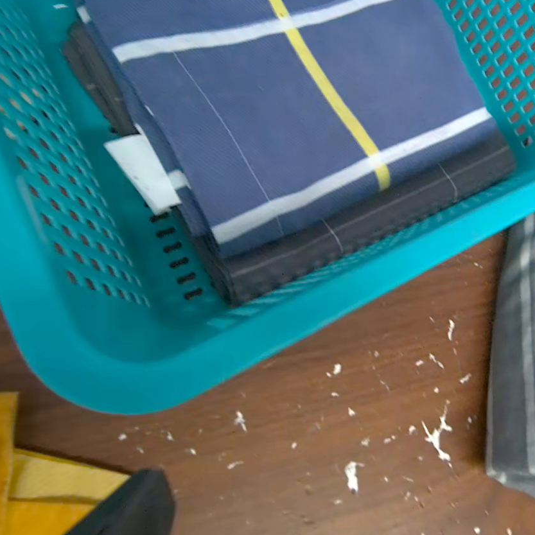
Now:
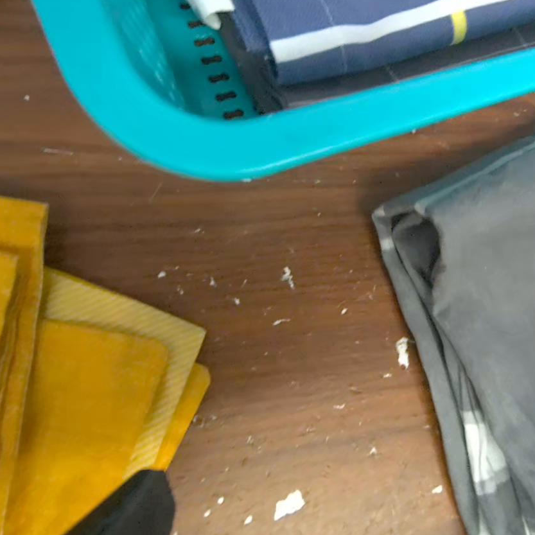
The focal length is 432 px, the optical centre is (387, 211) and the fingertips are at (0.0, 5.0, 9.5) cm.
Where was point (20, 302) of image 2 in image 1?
out of view
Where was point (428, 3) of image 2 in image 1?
[353, 164]
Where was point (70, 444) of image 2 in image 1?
out of view
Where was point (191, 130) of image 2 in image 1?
[137, 375]
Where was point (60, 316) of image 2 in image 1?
[27, 495]
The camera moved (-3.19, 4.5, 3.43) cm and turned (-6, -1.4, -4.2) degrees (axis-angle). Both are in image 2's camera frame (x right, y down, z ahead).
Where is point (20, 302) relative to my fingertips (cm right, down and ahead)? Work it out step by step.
In image 1: out of view, so can't triangulate
Estimated depth ≈ 15.2 cm
Right of the camera ≈ -13.0 cm
Down from the camera ≈ 3.0 cm
Offset = (right, down, depth) − fingertips = (-13.0, 3.0, 15.2) − (0.0, 5.0, 9.5) = (-13.0, -2.0, 5.7) cm
Between the fingers? no
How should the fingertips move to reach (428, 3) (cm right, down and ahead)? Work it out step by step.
In image 1: (353, 164)
Lens distortion: small, but non-square pixels can throw off triangulation
Estimated depth ≈ 22.4 cm
Right of the camera ≈ 2.1 cm
Down from the camera ≈ -10.1 cm
Offset = (right, down, depth) − fingertips = (2.1, -10.1, 22.4) − (0.0, 5.0, 9.5) = (2.1, -15.1, 12.9) cm
Between the fingers? no
